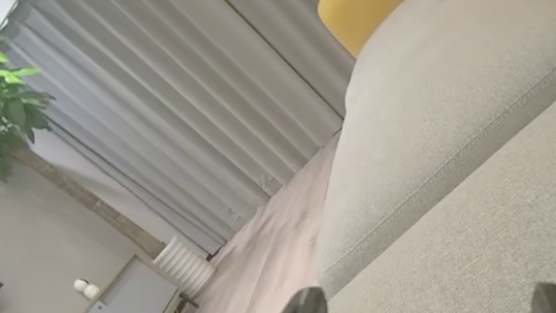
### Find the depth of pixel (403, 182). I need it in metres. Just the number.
0.68

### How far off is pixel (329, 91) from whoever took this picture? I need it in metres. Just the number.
3.94

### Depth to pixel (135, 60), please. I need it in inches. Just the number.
163

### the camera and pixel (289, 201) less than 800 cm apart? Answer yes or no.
yes

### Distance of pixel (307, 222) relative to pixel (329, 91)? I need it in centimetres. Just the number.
158

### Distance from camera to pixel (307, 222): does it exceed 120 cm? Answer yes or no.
yes

